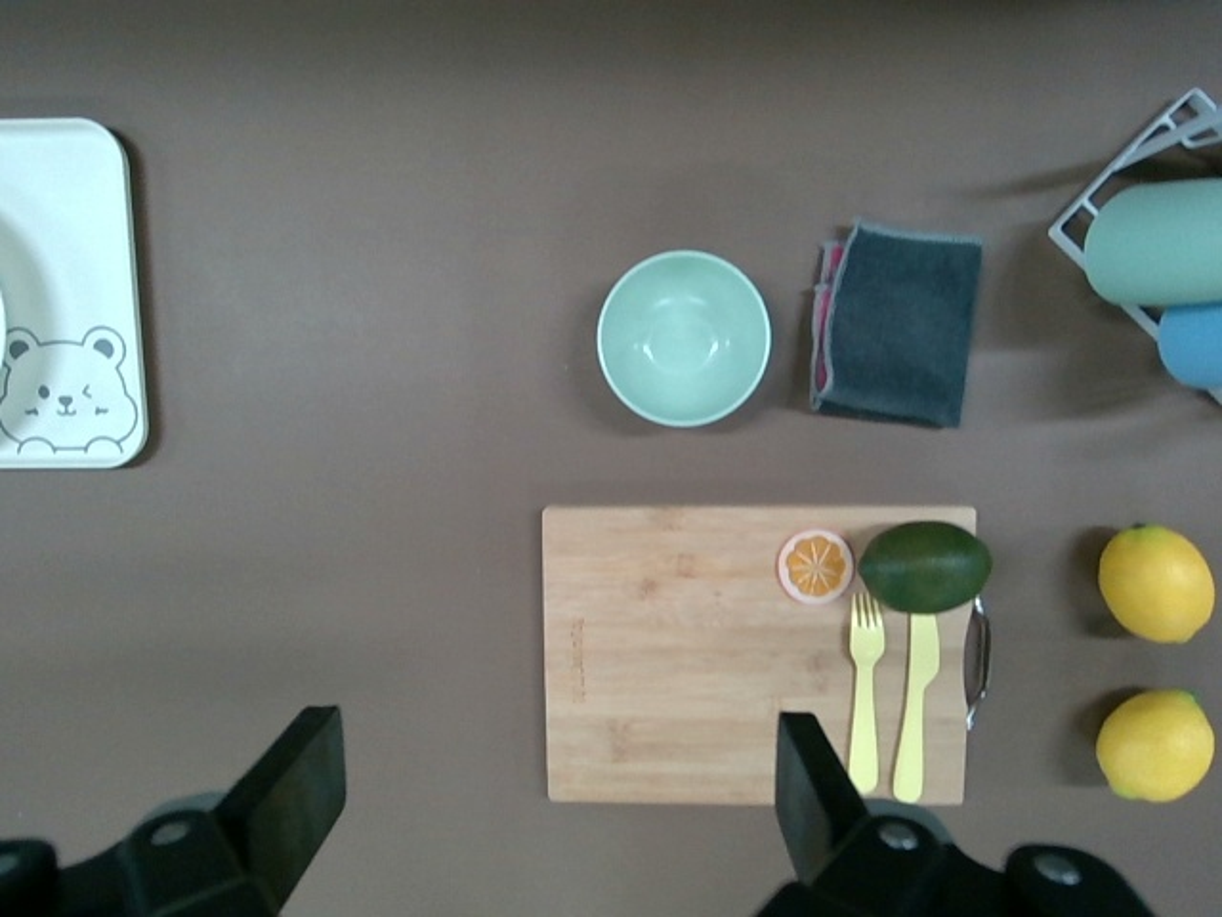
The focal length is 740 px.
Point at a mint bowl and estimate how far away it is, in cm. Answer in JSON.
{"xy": [684, 333], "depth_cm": 54.9}
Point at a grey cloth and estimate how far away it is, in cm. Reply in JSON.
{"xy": [892, 335], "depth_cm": 53.6}
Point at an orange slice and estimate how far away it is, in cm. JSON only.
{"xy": [816, 564], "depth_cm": 55.7}
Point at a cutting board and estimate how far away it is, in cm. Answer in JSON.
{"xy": [680, 648], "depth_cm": 57.3}
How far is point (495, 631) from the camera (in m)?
0.59
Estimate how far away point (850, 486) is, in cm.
56.7
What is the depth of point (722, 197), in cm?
55.2
